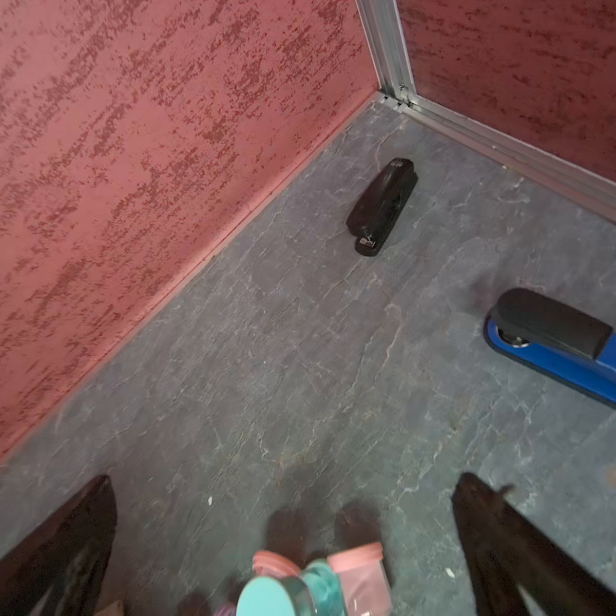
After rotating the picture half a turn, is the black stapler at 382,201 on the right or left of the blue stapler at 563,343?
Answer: right
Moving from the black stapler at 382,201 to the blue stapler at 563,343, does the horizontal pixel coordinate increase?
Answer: yes
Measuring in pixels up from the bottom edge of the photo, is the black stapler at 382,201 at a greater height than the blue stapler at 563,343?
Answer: yes
